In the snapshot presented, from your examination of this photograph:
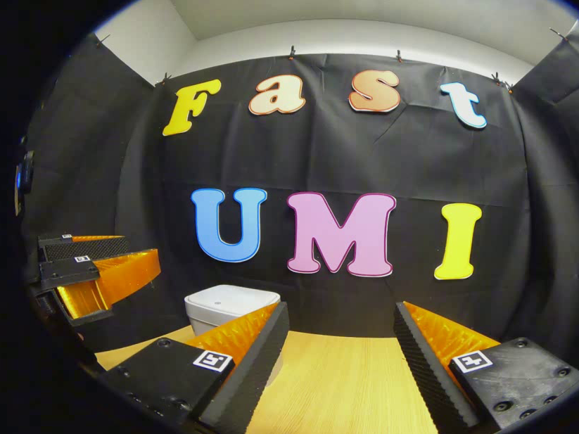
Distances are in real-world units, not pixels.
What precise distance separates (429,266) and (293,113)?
2.292ft

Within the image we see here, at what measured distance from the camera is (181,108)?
72.7cm

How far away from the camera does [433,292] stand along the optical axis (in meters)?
0.557

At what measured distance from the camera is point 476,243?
20.02 inches

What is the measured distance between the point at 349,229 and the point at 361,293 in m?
0.235

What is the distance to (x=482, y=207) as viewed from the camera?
498mm

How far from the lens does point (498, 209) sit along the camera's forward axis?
481 millimetres

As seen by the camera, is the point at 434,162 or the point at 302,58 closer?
the point at 434,162

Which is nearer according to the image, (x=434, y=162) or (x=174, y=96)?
(x=434, y=162)

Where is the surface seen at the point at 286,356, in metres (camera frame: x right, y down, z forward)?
(-0.035, 0.482, 0.560)

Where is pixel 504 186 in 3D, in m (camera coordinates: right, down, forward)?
(0.692, -0.117, 0.471)

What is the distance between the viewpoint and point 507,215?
0.470 meters

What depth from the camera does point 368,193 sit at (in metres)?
0.594

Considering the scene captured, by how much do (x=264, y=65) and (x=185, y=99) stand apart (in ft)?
1.175

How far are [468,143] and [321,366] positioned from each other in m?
0.911

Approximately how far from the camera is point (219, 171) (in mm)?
742

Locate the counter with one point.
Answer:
(341, 397)

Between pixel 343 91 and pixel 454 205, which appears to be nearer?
pixel 454 205
